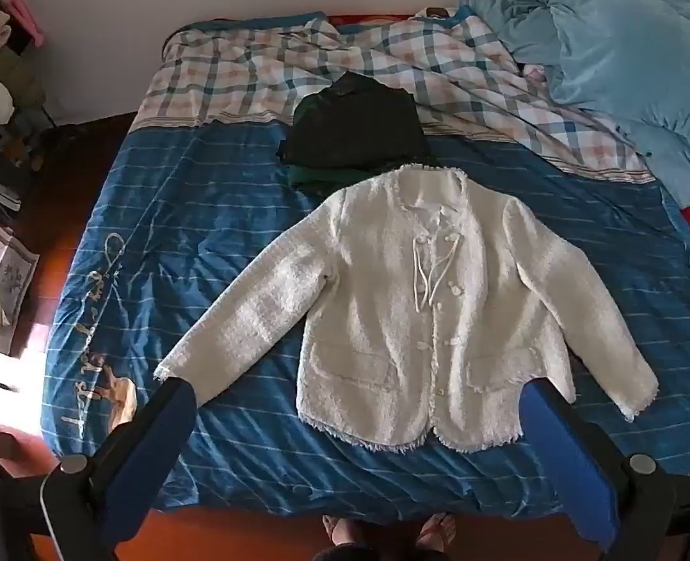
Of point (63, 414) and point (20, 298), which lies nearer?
point (63, 414)

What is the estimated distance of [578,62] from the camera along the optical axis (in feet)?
2.66

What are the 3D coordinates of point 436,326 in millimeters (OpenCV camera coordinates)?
(177, 90, 754)

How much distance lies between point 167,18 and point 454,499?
6.074ft

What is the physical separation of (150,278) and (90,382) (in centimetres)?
28.4

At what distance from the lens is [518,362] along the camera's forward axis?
0.72 metres

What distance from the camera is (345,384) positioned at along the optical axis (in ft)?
2.35

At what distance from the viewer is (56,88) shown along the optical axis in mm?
1496

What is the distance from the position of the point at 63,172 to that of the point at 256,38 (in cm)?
137.9

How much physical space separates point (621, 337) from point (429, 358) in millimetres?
425

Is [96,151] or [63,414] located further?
[96,151]

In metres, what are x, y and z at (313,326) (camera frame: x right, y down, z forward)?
(-0.061, 0.090, 0.761)

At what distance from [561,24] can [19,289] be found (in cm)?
236.7

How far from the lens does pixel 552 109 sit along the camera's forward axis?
93.6cm

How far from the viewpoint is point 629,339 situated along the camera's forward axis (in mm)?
675

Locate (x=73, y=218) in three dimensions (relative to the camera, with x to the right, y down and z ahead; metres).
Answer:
(-1.337, -0.296, 1.603)

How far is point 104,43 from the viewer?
4.284ft

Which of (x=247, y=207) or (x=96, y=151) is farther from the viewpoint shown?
(x=96, y=151)

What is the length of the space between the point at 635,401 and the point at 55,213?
7.812 feet

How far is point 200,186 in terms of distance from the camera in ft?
3.16

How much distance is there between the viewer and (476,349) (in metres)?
0.73
